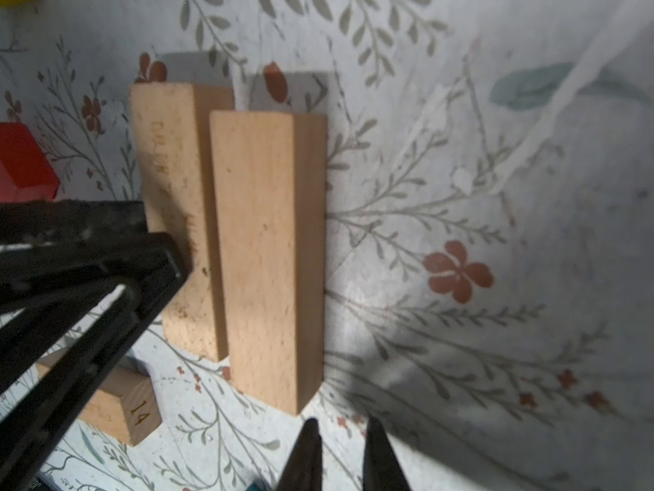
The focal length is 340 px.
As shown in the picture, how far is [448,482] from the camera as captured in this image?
9.3cm

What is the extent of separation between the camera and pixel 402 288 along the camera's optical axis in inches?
3.32

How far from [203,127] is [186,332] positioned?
60mm

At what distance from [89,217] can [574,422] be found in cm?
13.5

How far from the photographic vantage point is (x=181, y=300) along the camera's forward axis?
0.349ft

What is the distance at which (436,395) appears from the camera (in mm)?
88

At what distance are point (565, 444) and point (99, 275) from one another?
11.6 centimetres

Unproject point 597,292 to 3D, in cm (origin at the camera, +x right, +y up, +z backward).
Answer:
(5.3, -0.9, -6.4)

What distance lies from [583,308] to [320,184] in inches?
2.46

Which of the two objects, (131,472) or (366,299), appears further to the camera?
(131,472)

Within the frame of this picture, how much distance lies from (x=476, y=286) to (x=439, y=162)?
27mm

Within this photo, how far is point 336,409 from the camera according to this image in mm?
107

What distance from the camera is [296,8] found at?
0.259 feet

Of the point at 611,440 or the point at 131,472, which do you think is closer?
the point at 611,440

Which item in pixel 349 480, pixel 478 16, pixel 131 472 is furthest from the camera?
pixel 131 472

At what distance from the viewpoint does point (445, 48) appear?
0.066 metres

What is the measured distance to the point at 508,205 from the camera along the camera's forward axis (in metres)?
0.068

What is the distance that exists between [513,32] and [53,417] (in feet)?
0.426

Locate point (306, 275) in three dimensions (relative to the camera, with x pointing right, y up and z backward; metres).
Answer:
(-0.005, -0.007, -0.086)

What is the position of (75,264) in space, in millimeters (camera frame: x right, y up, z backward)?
(-57, -4, -80)

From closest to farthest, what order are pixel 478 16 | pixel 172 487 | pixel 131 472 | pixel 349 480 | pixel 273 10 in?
pixel 478 16 < pixel 273 10 < pixel 349 480 < pixel 172 487 < pixel 131 472

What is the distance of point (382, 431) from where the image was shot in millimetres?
86
